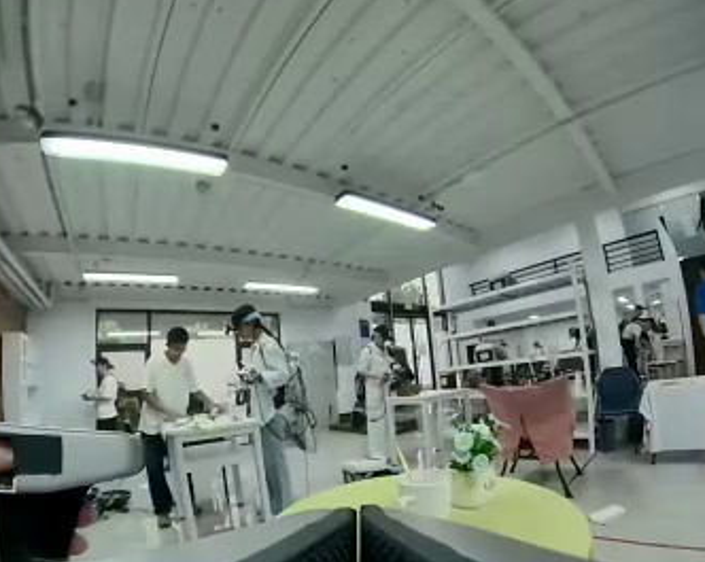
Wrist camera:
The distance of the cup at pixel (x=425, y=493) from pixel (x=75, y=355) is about 6.2 m.
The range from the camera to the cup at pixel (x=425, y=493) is 0.5 m.
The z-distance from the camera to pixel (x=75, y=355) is 4.3 m.
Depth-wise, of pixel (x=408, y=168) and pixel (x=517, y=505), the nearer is pixel (x=517, y=505).
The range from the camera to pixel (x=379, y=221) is 4.2 m.
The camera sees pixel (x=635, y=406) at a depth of 2.5 m.
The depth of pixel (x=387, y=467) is 2.8 m.
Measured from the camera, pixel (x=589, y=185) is 3.5 m away.
